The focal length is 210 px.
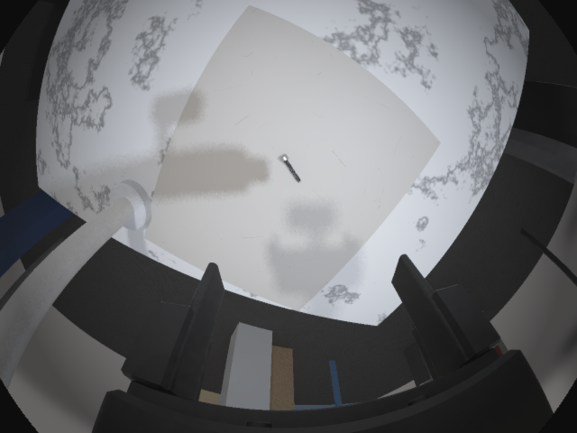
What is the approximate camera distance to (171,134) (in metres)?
0.248

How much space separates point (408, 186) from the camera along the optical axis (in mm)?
286

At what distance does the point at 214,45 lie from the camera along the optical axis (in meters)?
0.194

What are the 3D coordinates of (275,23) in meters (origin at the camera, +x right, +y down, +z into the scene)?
(-0.017, -0.248, 0.182)

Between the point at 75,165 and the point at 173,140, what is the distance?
275 mm

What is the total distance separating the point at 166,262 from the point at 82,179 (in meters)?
0.261

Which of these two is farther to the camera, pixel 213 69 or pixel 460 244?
pixel 460 244

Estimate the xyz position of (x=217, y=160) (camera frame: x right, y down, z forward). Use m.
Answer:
(-0.098, -0.078, 0.267)

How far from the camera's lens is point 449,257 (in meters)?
1.264

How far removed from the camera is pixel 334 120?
9.65 inches

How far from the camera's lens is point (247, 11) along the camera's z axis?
0.170 m

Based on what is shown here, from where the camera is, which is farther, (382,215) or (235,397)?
(235,397)

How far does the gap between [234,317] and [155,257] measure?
136.7 cm

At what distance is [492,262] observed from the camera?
1.360 metres

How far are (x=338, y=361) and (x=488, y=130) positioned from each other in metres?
2.530

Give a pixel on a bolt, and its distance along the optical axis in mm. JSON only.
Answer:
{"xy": [289, 167], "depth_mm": 266}

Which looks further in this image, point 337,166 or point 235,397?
point 235,397

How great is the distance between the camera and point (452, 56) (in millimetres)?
183
